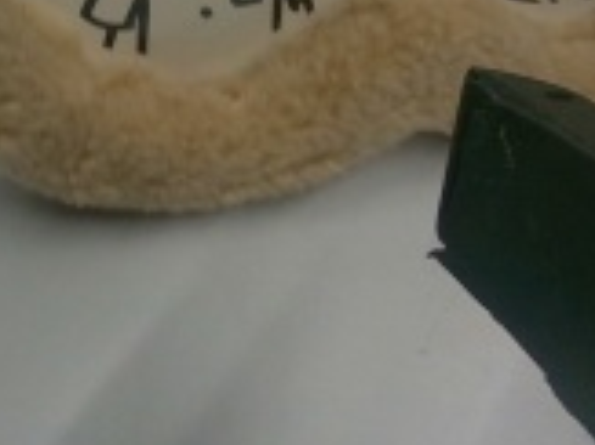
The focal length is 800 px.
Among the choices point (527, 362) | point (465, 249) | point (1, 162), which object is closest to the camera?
point (465, 249)

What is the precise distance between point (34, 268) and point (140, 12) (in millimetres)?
56

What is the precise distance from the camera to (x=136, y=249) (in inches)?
6.48

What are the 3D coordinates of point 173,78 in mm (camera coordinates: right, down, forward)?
(-25, -29, 156)

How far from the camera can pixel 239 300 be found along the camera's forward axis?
0.164 meters

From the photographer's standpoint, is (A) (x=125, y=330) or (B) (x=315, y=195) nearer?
(A) (x=125, y=330)

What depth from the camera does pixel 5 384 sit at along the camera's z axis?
0.142m

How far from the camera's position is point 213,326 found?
0.159 m

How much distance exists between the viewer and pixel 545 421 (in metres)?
0.165

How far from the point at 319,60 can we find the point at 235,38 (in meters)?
0.018

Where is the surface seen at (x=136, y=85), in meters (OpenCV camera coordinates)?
(-0.031, -0.027, 0.151)

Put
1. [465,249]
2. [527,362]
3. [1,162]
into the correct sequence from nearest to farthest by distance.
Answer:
[465,249] → [1,162] → [527,362]

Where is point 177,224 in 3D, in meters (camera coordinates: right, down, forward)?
(-0.026, 0.000, 0.170)

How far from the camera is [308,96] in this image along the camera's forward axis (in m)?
0.166

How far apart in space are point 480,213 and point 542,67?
0.316 ft

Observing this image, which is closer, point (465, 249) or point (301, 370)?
point (465, 249)

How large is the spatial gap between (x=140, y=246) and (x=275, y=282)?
0.029 metres

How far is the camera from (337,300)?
16.9 centimetres

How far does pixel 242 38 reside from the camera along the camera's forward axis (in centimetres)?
15.9

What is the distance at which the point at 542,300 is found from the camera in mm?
90

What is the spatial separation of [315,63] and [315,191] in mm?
32

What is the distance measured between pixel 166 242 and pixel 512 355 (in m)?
0.072
